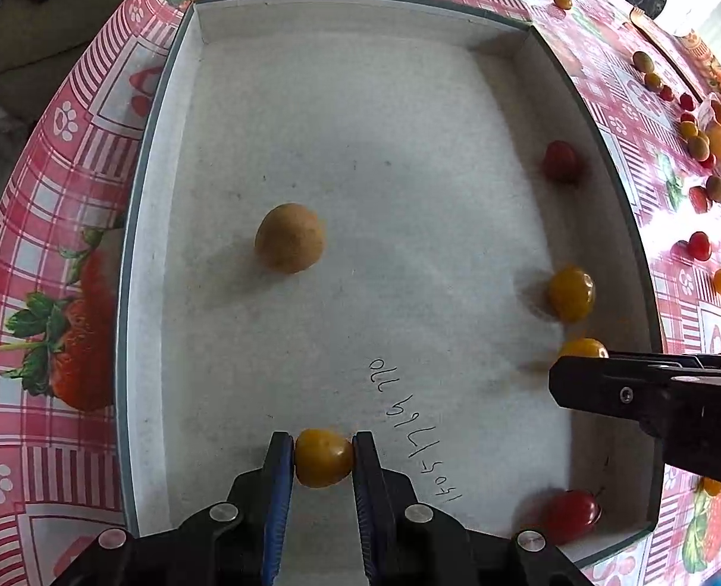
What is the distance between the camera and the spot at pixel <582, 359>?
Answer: roughly 0.112 m
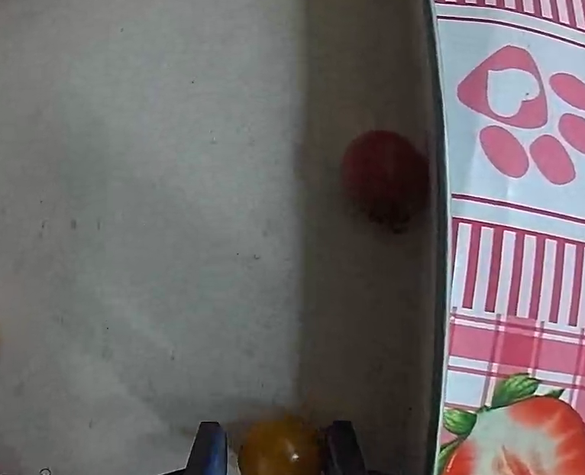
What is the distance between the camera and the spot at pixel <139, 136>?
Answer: roughly 0.147 m
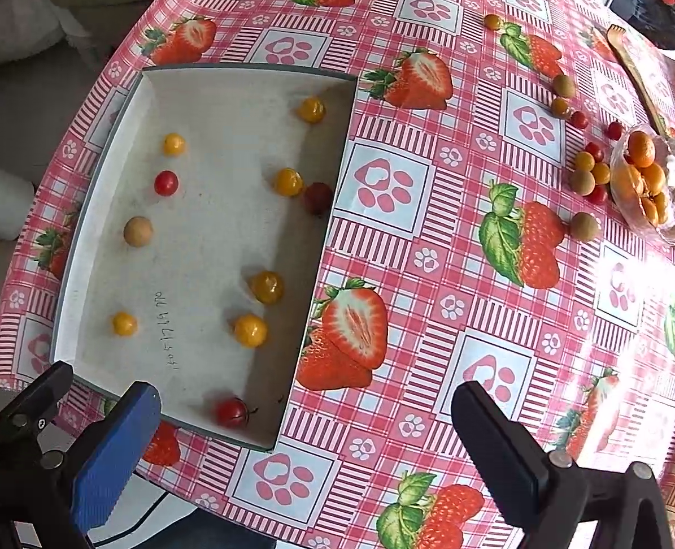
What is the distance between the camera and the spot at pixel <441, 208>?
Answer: roughly 0.269 m
